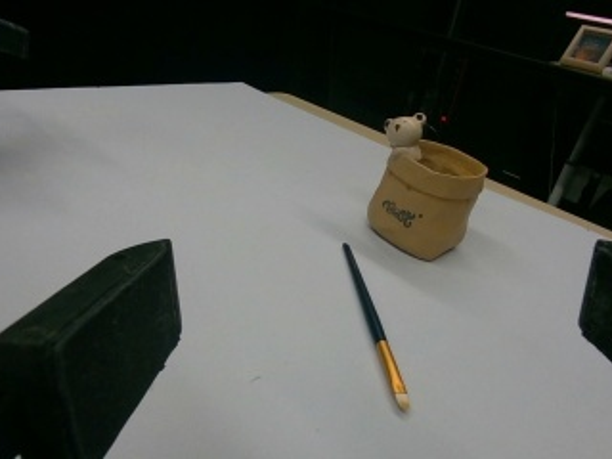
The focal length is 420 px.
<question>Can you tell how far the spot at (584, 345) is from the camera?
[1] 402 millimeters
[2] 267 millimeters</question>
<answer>2</answer>
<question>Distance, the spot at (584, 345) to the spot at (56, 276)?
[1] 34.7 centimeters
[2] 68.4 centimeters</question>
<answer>1</answer>
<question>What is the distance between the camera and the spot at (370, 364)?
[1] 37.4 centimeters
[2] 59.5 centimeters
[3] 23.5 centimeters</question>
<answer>3</answer>
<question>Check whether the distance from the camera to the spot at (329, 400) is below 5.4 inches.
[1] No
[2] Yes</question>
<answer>1</answer>
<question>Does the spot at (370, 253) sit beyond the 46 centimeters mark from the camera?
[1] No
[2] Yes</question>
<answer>1</answer>
